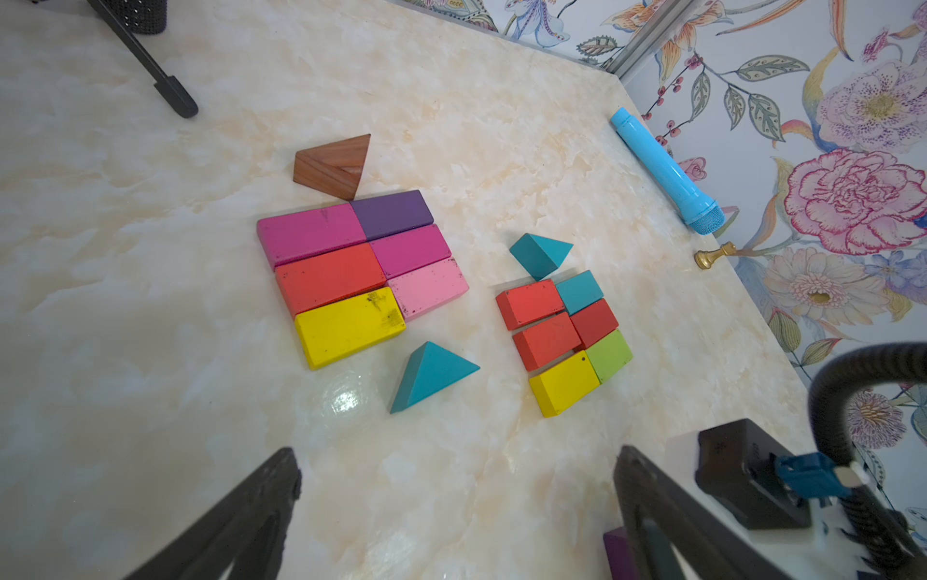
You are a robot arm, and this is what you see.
end-effector offset to the brown wood-grained triangle seen at (334, 167): Left by 8.4 centimeters; up by 5.3 centimeters; forward by 16.7 centimeters
the long yellow brick lateral offset: Left by 6.6 centimeters
the teal triangle seen at (430, 373) L-R distance from jaws: Left by 1.7 centimeters
measured depth of the long yellow brick: 19.6 centimeters
camera range to the teal triangle seen at (430, 373): 19.4 centimeters
